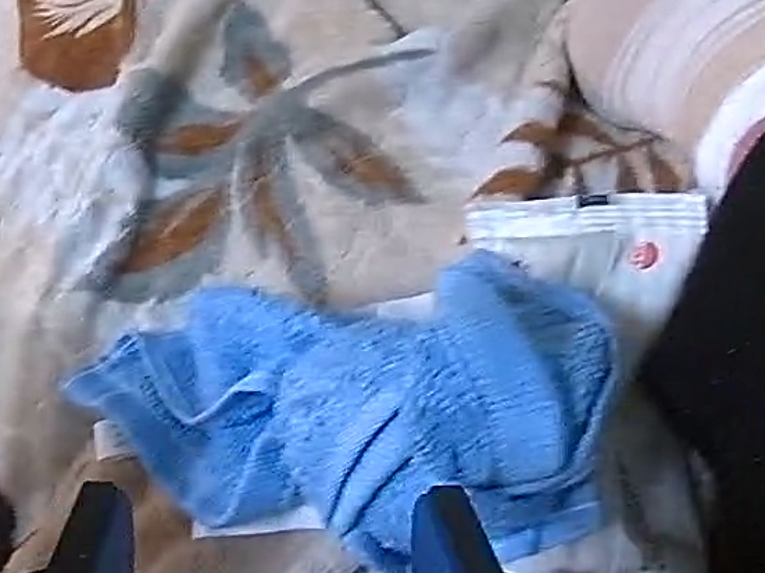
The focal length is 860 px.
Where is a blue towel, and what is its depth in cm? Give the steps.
Position in the image: (304, 404)
Opposite edges: (333, 313), (365, 561)
Size in the image = sqrt((365 - 333)^2 + (561 - 313)^2) = 250 px
Actual size ≈ 6.4 cm
Distance = focal length * actual size / size in the image = 860 * 6.4 / 250 = 22.0 cm
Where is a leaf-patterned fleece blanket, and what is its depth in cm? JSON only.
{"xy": [281, 40], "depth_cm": 36.3}
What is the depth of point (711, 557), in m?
0.19
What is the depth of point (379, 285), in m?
0.28
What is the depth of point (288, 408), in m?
0.22
